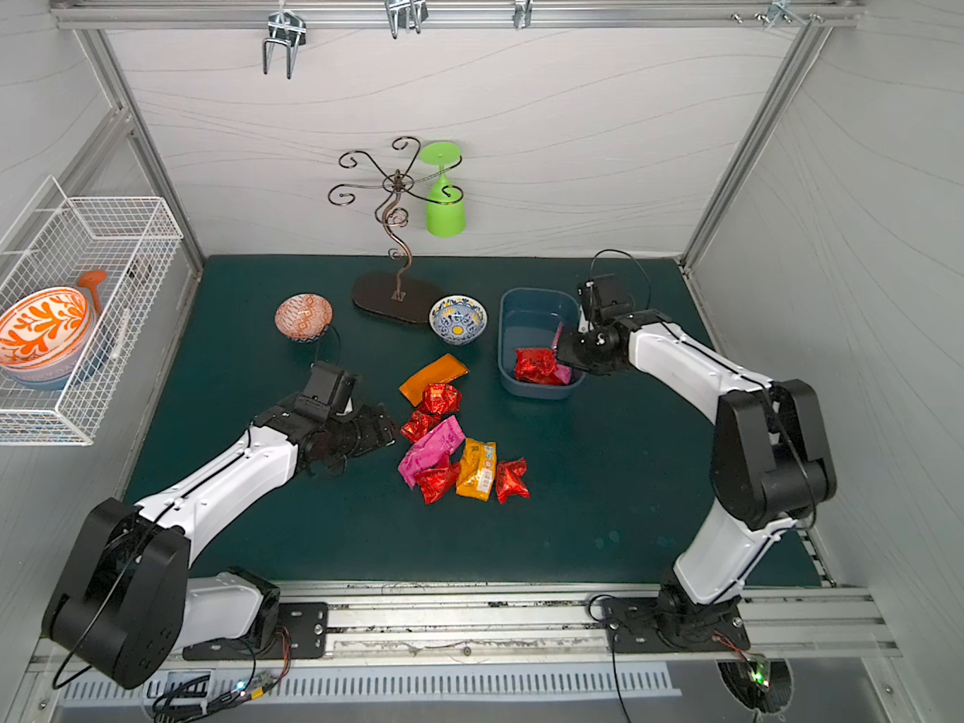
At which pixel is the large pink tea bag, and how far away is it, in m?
(444, 439), 0.907 m
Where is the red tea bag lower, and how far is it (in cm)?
(438, 480), 86.5 cm
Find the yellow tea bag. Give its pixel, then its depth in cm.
(477, 468), 87.9 cm
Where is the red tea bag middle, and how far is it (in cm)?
(419, 422), 94.2 cm
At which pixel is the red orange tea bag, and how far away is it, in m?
(439, 397), 0.968 m
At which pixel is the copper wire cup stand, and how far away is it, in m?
(398, 299), 1.148 m
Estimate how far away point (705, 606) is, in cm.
63.3
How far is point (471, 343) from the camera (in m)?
1.063
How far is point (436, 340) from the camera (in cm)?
106.7
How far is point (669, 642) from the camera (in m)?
0.730
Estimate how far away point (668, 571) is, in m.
0.688
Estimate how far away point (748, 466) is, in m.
0.489
